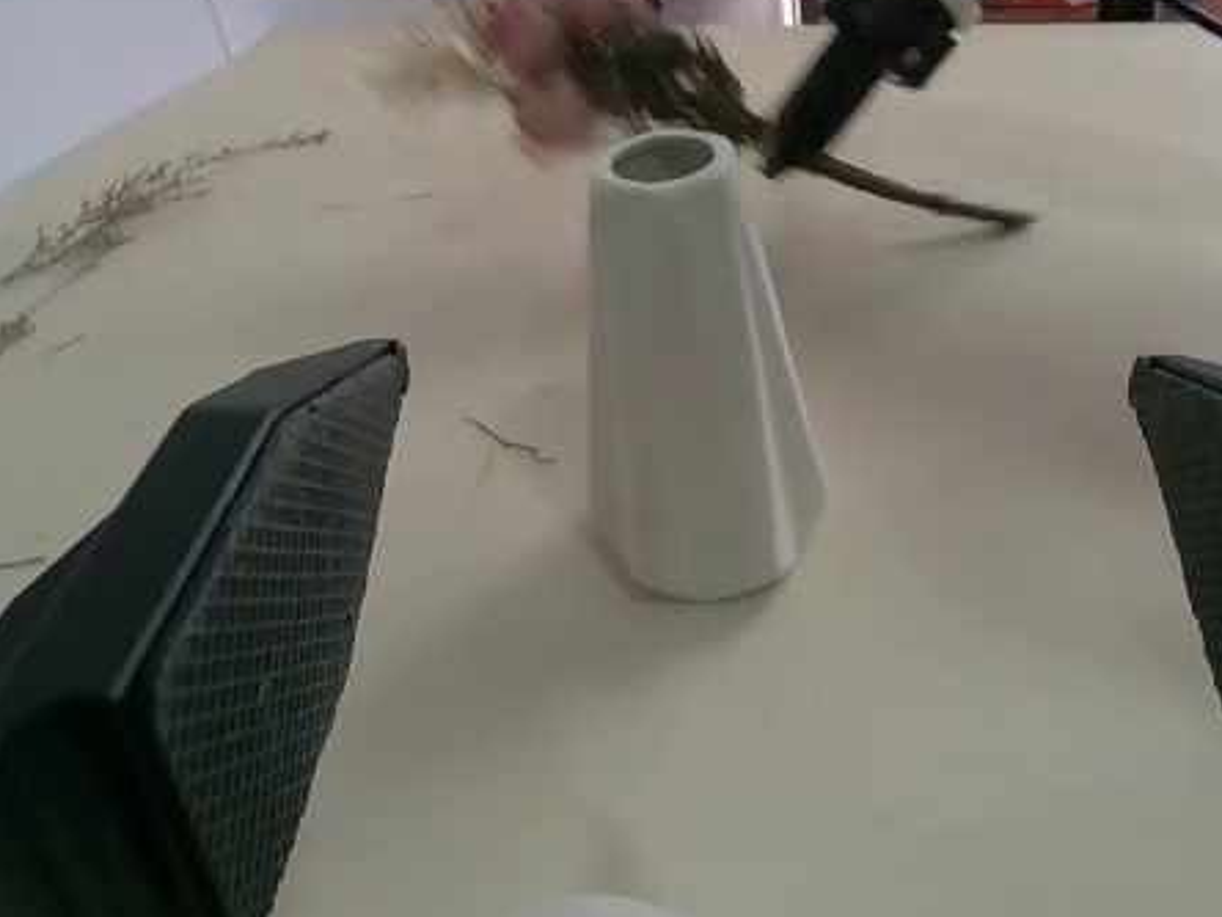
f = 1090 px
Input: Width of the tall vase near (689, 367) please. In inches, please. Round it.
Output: Best guess: 2 in.
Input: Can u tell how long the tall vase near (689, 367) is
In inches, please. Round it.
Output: About 6 in, I think.
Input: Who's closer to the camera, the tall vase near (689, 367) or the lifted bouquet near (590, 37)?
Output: The tall vase sits closer.
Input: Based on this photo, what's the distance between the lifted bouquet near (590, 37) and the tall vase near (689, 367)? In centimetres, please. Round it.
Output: Close to 16 cm.
